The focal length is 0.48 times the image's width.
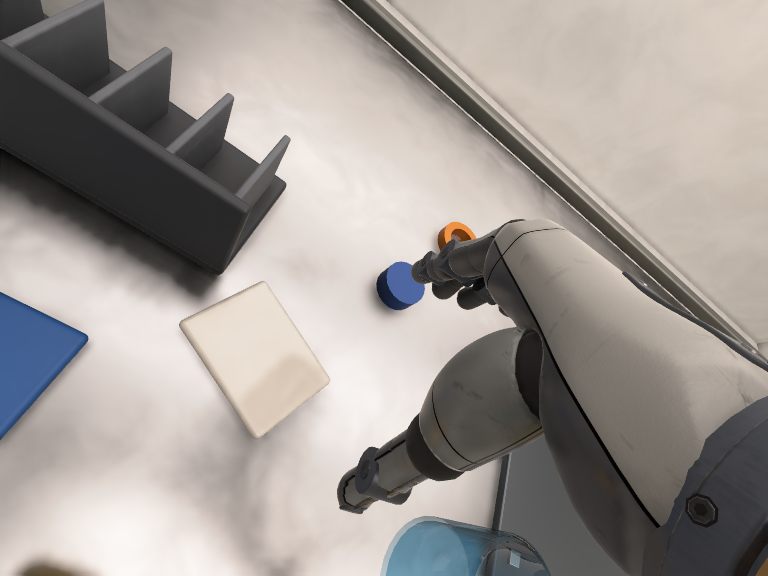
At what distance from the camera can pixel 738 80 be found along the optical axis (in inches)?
76.22

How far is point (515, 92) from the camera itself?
2.333 metres

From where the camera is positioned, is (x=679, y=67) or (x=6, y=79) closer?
(x=6, y=79)

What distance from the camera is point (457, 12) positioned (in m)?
2.108

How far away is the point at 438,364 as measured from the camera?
14.82 inches

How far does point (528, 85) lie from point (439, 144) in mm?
2193

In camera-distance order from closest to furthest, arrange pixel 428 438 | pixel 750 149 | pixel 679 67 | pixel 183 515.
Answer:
pixel 428 438
pixel 183 515
pixel 679 67
pixel 750 149

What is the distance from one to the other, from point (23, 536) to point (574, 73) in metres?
2.686

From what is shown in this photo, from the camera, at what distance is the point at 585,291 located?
9.1 centimetres

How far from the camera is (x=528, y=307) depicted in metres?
0.101

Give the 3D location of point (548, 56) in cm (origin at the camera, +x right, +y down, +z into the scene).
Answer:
(92.0, -129.5, 212.8)

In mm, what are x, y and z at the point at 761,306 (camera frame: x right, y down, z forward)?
(2934, 144, 2957)

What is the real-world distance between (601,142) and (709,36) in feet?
2.175

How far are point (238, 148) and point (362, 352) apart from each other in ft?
0.712

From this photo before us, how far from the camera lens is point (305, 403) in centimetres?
29.7

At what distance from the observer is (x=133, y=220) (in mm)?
271

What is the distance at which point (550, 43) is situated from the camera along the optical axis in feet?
6.816

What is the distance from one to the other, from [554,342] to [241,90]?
0.394 metres

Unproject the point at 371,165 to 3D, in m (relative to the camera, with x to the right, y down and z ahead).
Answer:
(-0.014, -0.137, 0.427)

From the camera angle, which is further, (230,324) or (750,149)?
(750,149)

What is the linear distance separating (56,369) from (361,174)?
0.306 m

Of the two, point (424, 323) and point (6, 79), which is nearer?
point (6, 79)

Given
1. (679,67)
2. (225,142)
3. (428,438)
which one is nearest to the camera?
(428,438)
